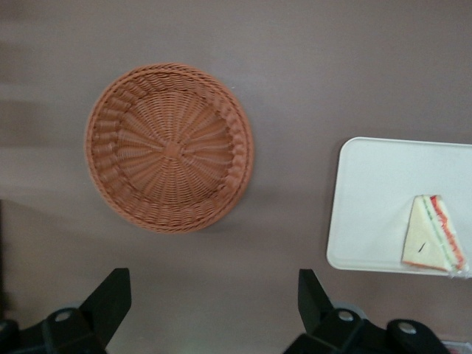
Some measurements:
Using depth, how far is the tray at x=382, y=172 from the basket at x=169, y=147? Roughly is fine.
About 41 centimetres, straight-line.
